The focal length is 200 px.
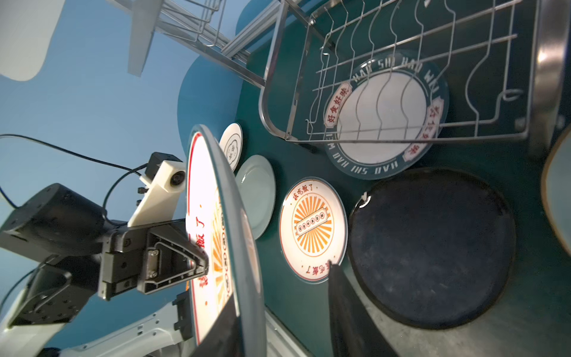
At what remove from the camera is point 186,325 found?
15.73 inches

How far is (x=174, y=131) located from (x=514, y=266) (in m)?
0.817

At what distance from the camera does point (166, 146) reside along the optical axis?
685 millimetres

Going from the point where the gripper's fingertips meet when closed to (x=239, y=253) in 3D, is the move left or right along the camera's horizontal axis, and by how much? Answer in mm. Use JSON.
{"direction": "left", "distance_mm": 17}

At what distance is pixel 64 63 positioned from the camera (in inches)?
20.82

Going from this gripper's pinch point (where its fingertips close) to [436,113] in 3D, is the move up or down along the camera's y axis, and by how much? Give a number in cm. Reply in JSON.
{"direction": "up", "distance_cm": 11.2}

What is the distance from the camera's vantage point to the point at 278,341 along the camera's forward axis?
40.4 cm

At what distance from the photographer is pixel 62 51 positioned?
0.526 metres

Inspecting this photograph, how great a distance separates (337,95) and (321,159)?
12.2 centimetres

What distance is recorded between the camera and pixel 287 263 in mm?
430

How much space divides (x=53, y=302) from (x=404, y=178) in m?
0.455

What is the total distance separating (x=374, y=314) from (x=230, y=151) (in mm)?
619

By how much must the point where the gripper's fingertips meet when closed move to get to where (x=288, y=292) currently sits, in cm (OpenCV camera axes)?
(0.4, 20.1, 32.3)

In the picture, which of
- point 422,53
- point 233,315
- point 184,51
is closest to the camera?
point 233,315

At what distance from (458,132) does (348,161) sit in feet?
0.497

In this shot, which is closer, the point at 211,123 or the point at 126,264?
the point at 126,264

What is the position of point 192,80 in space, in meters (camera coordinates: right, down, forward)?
(-0.342, -0.282, 0.727)

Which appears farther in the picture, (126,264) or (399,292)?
(399,292)

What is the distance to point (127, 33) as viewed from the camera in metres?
0.607

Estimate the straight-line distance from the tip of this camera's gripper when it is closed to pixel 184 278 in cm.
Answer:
17.7

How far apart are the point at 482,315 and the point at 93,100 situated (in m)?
0.891

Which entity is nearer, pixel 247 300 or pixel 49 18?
pixel 247 300

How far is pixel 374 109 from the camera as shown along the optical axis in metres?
0.338

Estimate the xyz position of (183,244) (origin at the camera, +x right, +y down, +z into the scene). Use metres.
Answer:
(-0.111, 0.082, 0.216)

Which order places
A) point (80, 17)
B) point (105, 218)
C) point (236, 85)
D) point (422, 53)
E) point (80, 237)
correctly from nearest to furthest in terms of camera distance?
1. point (80, 237)
2. point (105, 218)
3. point (422, 53)
4. point (80, 17)
5. point (236, 85)

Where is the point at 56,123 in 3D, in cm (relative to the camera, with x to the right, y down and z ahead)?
(-60.4, -9.8, 52.5)

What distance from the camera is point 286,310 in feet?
1.350
